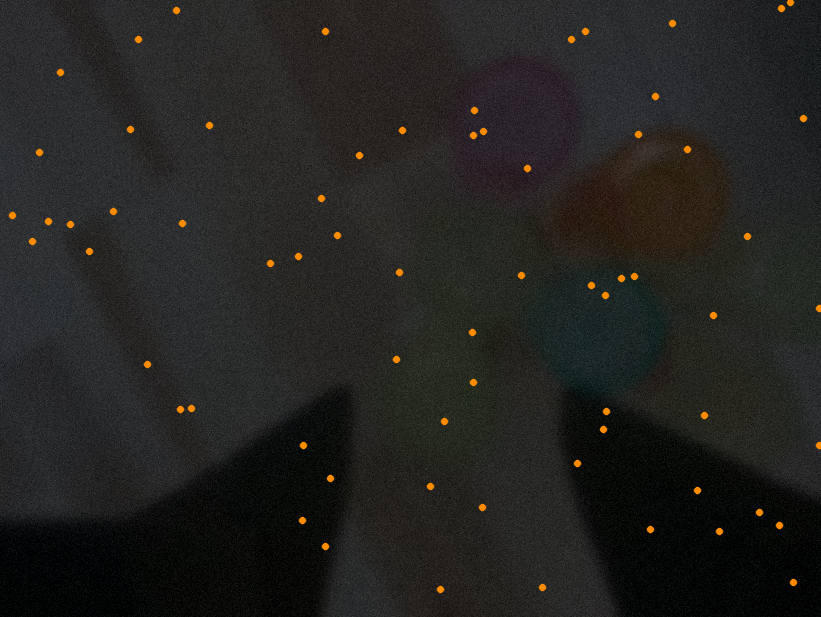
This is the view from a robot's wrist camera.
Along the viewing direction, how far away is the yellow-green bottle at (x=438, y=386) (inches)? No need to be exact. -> About 4 inches from the camera.
